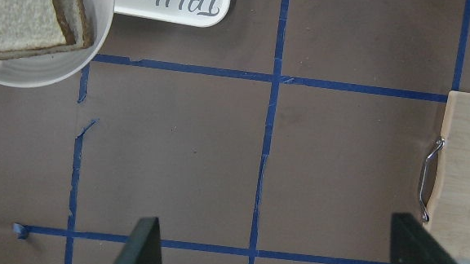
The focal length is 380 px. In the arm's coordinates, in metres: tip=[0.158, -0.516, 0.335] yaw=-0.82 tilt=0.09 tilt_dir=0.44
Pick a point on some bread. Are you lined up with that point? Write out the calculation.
Bread: at (23, 10)
Spot straight below the gripper: (248, 124)
Offset right in the image ≈ -0.201 m
Offset up in the image ≈ 0.125 m
Image right, in the arm's axes = (cos(yaw), sin(yaw)) = (cos(-0.82), sin(-0.82)) = (0.682, -0.731)
Image up, in the arm's axes = (-sin(yaw), cos(yaw)) = (0.731, 0.682)
Move = offset right · image right + offset up · image up = -0.201 · (0.682, -0.731) + 0.125 · (0.731, 0.682) = (-0.046, 0.232) m
New position = tip + move = (0.158, -0.516) + (-0.046, 0.232) = (0.112, -0.284) m
Distance to move = √((-0.046)² + 0.232²) = 0.237 m
Lined up (within 0.02 m)? 0.237 ≥ 0.02, so no
